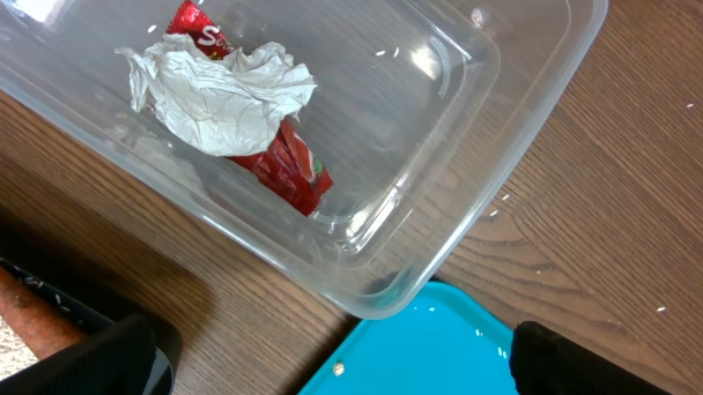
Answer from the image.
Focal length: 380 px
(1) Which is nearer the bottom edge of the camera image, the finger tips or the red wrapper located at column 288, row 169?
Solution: the finger tips
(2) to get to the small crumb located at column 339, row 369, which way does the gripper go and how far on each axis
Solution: right by 4 millimetres / down by 153 millimetres / forward by 119 millimetres
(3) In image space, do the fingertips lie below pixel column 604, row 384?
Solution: no
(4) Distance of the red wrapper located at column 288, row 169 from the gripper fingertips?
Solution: 145 millimetres
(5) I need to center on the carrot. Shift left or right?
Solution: left
